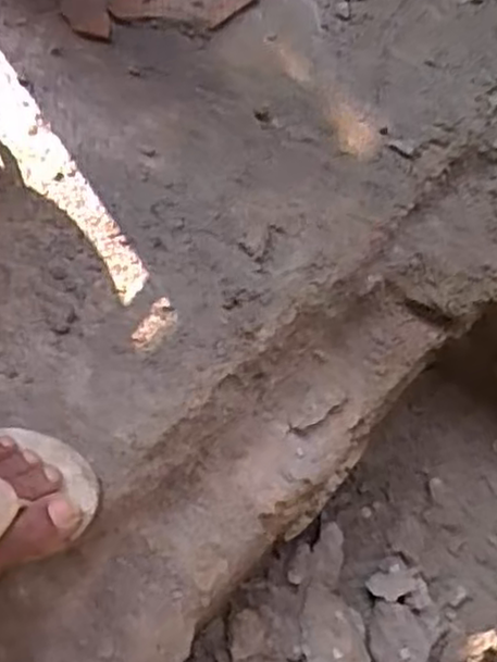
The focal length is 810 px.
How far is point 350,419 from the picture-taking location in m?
0.648

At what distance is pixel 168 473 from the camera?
1.932ft

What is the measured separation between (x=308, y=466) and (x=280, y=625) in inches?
6.92

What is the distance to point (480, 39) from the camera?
724 mm

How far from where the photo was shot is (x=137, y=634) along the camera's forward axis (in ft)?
1.840

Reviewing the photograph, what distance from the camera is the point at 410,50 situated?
0.722 metres

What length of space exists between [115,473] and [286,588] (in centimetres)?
24.5

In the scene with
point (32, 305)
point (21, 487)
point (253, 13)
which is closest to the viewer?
point (21, 487)

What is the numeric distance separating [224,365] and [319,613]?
10.04 inches

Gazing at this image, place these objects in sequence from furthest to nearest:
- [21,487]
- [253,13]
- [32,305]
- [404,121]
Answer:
[253,13] > [404,121] > [32,305] > [21,487]

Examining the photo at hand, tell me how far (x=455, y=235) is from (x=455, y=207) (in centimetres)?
2.4

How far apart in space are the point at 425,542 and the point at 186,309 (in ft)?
1.105

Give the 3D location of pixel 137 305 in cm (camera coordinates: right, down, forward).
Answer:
(-8.5, -1.9, 61.5)

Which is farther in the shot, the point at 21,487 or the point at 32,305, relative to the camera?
the point at 32,305

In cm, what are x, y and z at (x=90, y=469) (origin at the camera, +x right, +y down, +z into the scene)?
(-10.8, 9.4, 55.5)

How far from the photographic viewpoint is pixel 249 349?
0.598 metres

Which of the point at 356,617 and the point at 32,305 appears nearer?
the point at 32,305

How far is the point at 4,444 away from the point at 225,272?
0.206 meters

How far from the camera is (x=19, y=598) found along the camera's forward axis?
1.767ft

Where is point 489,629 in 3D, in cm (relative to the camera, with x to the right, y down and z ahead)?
(20.6, 25.6, 71.0)

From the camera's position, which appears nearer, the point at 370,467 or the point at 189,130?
the point at 189,130

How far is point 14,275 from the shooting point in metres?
0.624

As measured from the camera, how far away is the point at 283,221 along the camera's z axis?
64.4 cm
